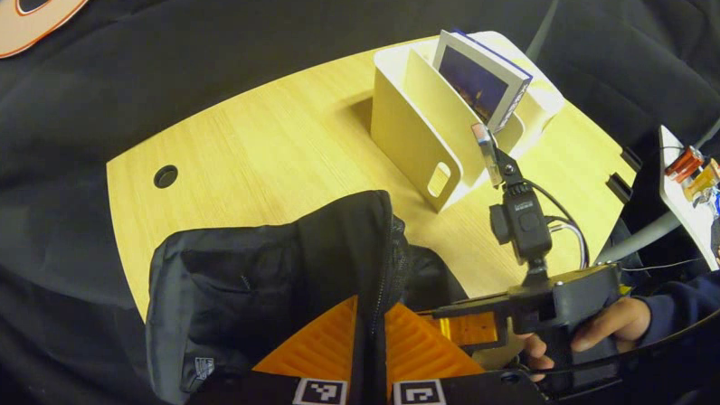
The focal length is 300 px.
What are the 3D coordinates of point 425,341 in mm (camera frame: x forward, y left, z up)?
(104, -27, -65)

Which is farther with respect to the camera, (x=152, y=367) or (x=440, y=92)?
(x=440, y=92)

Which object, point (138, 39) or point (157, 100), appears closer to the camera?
point (138, 39)

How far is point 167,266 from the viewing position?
31.7 cm

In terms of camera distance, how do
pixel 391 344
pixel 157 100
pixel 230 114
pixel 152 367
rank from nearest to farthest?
pixel 391 344
pixel 152 367
pixel 157 100
pixel 230 114

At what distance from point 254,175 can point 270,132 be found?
0.12 m

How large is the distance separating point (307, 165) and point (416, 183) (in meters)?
0.19

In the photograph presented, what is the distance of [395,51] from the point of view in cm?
41.1

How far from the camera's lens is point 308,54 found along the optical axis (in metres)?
0.57

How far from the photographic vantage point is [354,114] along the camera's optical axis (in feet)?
1.87

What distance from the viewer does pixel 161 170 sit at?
0.47 m

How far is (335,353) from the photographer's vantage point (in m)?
0.10

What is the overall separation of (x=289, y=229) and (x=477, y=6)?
84.5 centimetres

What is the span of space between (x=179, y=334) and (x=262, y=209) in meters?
0.26

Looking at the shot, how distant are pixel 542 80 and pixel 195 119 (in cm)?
73.1

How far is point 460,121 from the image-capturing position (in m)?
0.41

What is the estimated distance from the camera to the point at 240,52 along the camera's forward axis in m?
0.47

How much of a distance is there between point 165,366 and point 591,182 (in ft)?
2.74

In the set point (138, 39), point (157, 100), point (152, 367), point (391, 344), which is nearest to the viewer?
point (391, 344)

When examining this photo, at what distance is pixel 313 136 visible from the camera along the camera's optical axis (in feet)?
1.75

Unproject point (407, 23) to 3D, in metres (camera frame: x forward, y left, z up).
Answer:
(0.627, -0.128, 0.538)

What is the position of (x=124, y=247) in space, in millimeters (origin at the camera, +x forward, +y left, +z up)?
(386, 420, -98)

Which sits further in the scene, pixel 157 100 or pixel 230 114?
pixel 230 114
